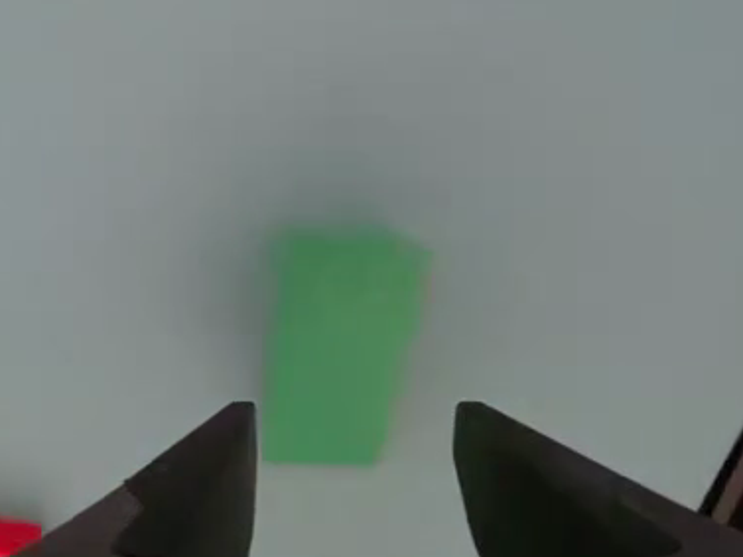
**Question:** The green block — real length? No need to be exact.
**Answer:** 59 mm

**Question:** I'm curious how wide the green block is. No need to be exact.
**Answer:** 34 mm

